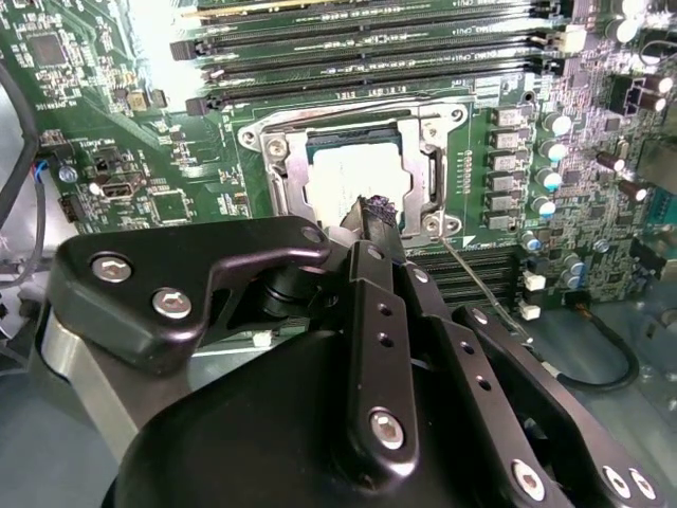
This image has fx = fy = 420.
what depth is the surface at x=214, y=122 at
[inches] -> 7.3 inches.
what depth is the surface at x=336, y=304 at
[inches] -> 4.4 inches.
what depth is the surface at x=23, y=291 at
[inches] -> 9.8 inches.
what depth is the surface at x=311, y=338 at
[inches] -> 3.4 inches.
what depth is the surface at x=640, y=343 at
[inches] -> 8.2 inches.
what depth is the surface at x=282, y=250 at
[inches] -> 4.0 inches.
